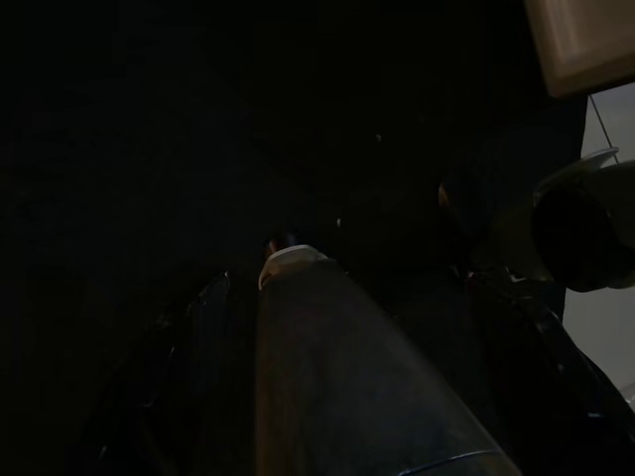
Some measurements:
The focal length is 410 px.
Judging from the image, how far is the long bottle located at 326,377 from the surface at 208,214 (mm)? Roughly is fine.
447 mm

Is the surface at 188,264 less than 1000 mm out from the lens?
yes

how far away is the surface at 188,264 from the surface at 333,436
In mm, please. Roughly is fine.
465 mm

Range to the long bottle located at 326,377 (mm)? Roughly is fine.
113 mm

